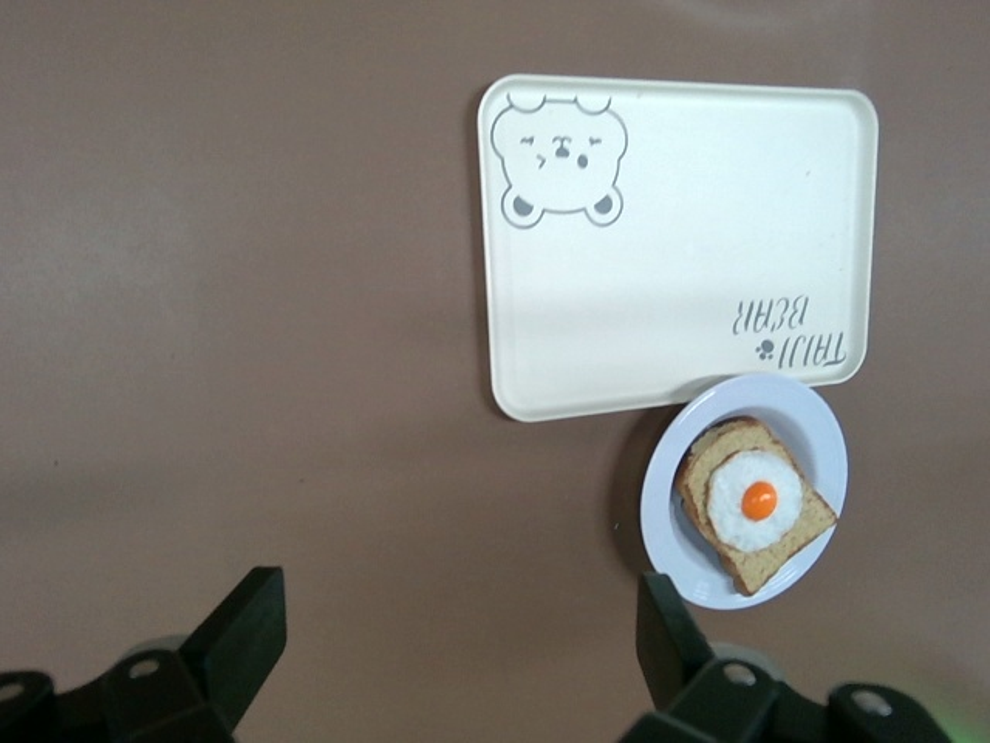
Would you be wrong to say the fried egg at pixel (758, 502) is in neither the centre nor the left of the picture?
Answer: no
Drag the cream bear tray at pixel (681, 203) horizontally toward the nearest side edge of the frame. Which of its sides is at the back, left or right?
Answer: left
